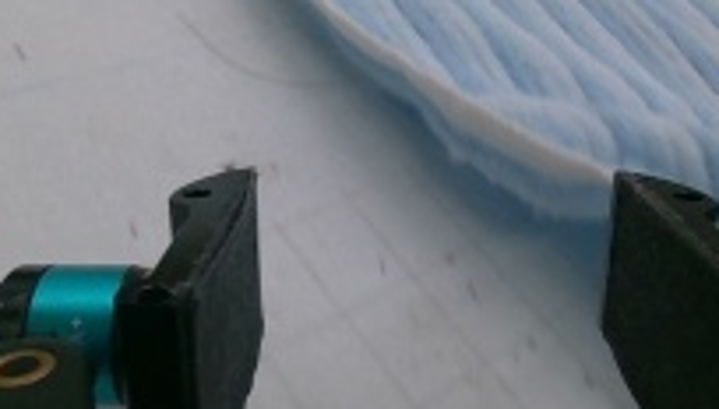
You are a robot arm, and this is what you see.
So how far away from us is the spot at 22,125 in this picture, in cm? 16.3 centimetres, roughly.
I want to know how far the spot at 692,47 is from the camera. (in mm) Approximately 261 millimetres.
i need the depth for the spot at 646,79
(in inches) Approximately 9.4 inches.
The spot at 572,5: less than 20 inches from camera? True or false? True
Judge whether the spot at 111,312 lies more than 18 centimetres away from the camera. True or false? False
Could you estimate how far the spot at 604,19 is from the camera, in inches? Approximately 10.2 inches.
